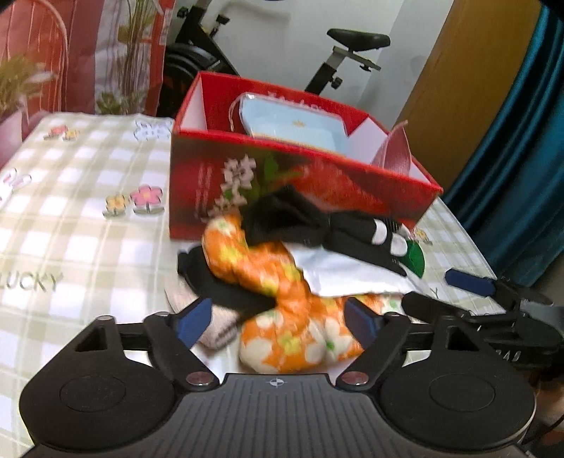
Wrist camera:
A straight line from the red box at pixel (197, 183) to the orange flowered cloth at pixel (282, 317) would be thirteen centimetres long.
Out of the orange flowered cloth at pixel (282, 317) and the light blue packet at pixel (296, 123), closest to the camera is the orange flowered cloth.
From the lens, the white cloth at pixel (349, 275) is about twenty-three centimetres away.
